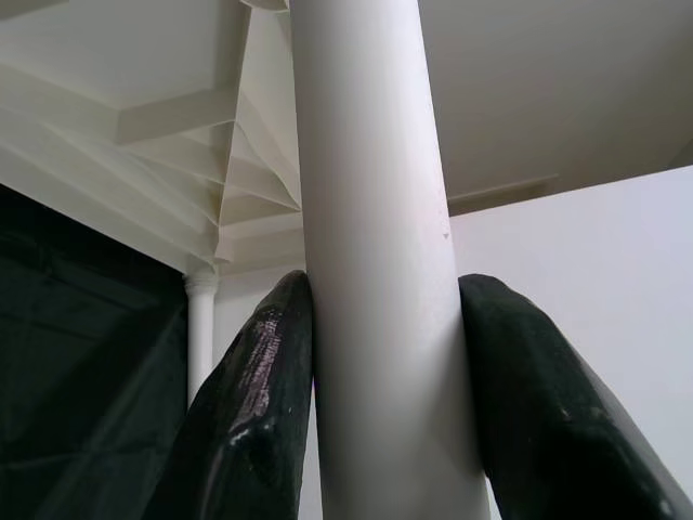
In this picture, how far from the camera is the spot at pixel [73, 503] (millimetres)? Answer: 414 millimetres.
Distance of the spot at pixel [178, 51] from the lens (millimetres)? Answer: 270 millimetres.
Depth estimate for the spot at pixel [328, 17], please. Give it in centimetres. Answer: 9.1 centimetres.
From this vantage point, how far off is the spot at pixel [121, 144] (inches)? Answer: 13.1 inches.
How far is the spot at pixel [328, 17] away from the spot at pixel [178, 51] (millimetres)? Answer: 219 millimetres.
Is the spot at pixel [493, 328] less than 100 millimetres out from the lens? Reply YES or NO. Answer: YES.
